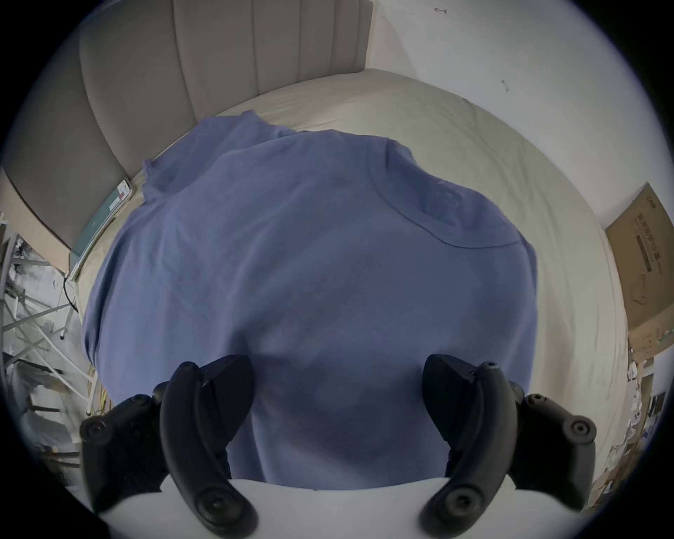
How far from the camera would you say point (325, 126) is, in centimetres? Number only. 23.1
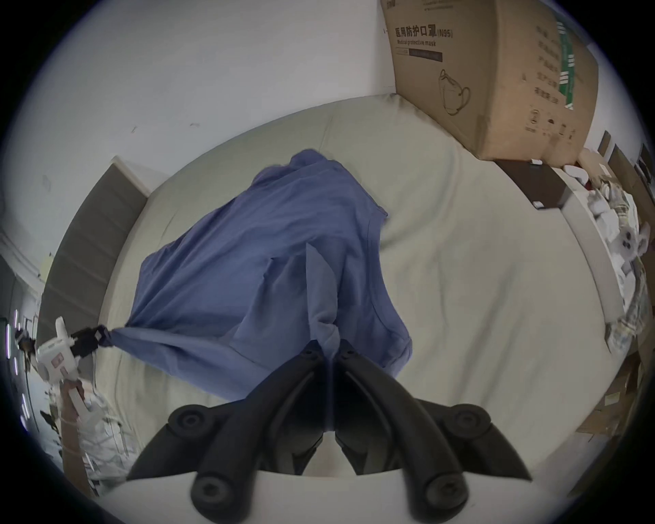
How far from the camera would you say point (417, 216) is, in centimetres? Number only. 27.3
